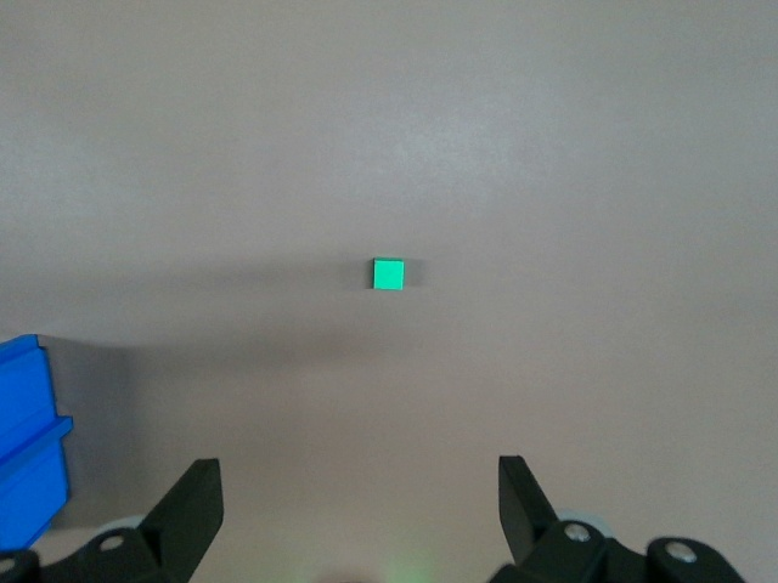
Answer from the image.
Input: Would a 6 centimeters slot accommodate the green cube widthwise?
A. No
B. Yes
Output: B
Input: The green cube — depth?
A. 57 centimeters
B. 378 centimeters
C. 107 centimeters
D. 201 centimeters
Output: A
